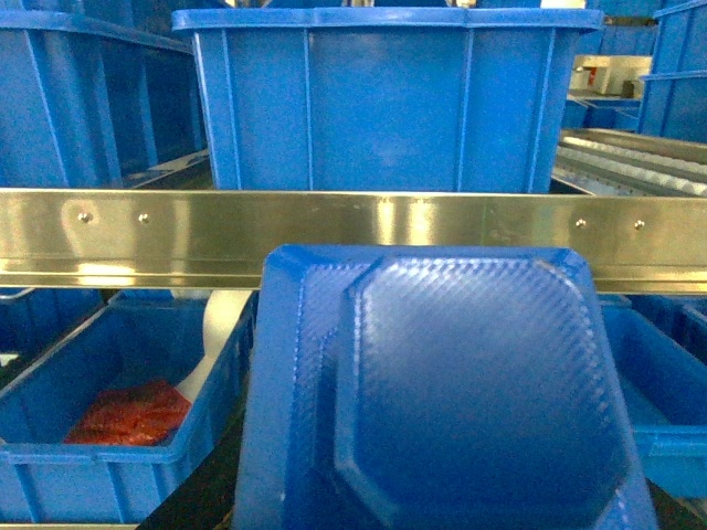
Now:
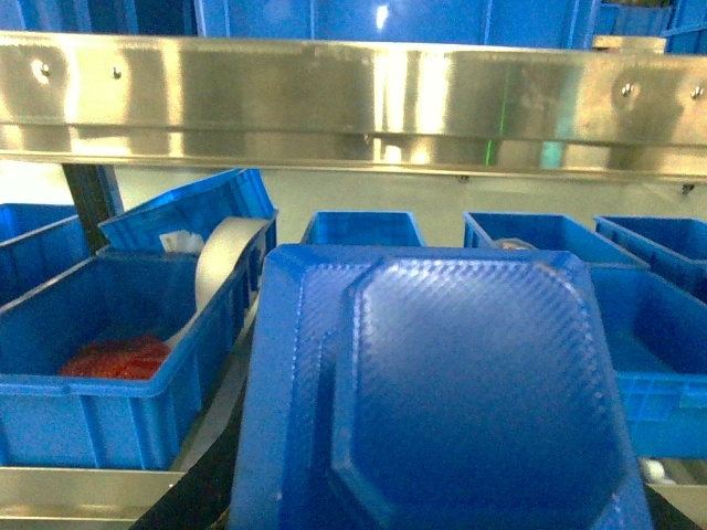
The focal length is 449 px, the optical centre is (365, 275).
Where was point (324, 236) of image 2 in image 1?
hidden
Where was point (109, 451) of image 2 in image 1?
[134, 510]
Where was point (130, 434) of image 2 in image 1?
[152, 494]
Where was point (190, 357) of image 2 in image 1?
[203, 415]
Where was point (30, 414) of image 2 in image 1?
[60, 479]
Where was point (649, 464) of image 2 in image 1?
hidden
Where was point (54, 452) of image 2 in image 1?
[82, 512]
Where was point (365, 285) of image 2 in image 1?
moved
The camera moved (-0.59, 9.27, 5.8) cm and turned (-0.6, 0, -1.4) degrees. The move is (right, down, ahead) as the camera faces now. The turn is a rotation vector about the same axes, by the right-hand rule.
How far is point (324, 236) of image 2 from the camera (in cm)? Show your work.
In image 1: hidden, so can't triangulate
Estimated depth ≈ 151.7 cm
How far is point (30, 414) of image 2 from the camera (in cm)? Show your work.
In image 1: (60, 479)
Lens distortion: small
Without the rotation = (60, 479) rotated by (0.6, 0, 1.4) degrees = (57, 466)
Disparity in y = 466 − 414 = 52 px
Pixels from centre = 466 − 275 = 191 px
Depth = (focal length × move down − pixels from centre × move ahead) ÷ disparity = (449 × 9.27 − 191 × 5.8) ÷ 52 = (4162.23 − 1107.8) ÷ 52 = 3054.43 ÷ 52 = 58.7 cm
